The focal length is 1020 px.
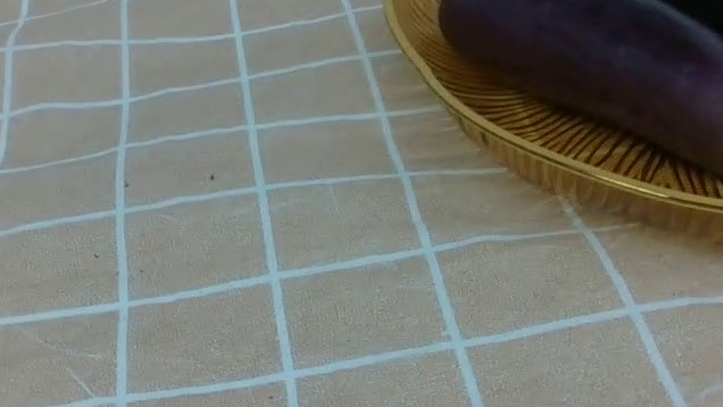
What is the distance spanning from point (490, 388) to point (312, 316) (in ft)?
0.18

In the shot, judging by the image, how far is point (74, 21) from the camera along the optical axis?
0.45m

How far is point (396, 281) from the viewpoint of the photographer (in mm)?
308

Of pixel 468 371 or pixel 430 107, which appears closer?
pixel 468 371

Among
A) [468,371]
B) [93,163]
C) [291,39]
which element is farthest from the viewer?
[291,39]

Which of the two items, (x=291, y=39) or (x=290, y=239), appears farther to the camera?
(x=291, y=39)

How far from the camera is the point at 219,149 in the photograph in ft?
1.20

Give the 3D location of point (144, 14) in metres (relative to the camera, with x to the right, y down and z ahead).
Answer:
(-0.095, -0.083, 0.447)

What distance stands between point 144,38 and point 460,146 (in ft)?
0.50

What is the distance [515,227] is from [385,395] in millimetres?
78

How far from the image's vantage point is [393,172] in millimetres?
350

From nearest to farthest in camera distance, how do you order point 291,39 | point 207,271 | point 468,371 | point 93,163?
point 468,371 < point 207,271 < point 93,163 < point 291,39

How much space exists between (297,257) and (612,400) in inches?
4.05

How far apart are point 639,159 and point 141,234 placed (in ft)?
0.54

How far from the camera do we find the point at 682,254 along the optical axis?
0.31 metres

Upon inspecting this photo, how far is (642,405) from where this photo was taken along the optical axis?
0.27m

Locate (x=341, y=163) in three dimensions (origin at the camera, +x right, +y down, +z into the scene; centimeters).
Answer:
(-0.7, -1.4, 35.5)

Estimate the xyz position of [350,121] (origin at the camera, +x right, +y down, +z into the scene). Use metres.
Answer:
(-0.004, -0.030, 0.375)

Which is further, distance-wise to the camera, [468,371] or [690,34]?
[690,34]

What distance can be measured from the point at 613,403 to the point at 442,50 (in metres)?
0.16

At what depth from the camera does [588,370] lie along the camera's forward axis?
27.8 cm

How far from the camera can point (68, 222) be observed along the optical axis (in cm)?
33.7

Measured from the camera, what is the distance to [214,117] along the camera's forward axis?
15.03 inches
